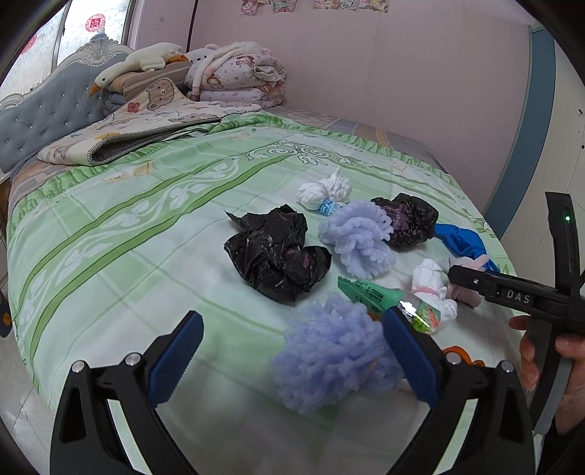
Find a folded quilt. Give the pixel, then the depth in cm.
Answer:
(146, 128), 46.5 cm

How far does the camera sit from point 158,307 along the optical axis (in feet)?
0.471

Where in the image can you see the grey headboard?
[47, 113]

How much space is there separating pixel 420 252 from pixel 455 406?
0.244 meters

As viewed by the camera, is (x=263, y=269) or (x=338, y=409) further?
(x=263, y=269)

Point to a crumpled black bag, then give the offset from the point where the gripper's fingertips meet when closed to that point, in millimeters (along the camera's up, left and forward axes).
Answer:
(278, 252), offset (32, 10, 22)

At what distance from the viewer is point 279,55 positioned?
4.227 feet

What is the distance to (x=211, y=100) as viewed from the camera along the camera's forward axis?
116.3 centimetres

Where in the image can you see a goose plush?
(138, 65)

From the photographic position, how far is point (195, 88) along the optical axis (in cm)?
108.8

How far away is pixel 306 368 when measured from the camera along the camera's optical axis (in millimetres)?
93

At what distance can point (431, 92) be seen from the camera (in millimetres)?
1042

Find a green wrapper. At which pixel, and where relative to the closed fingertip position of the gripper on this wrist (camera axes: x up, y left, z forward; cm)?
(370, 292), offset (0.8, -4.8, 0.0)

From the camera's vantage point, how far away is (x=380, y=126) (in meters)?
1.373

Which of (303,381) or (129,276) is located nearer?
(303,381)

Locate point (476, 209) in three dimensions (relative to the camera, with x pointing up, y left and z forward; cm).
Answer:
(11.4, -53.6, 48.7)

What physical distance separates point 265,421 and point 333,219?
16.0 centimetres

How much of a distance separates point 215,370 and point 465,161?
1850mm

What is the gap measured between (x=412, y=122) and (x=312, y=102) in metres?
0.764

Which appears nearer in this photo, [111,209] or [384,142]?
[111,209]

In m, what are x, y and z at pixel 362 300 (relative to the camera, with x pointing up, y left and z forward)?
(-0.032, -0.043, 0.132)

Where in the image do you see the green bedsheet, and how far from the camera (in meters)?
(146, 234), 0.205 meters

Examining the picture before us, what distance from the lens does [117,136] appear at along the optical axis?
1.196 feet
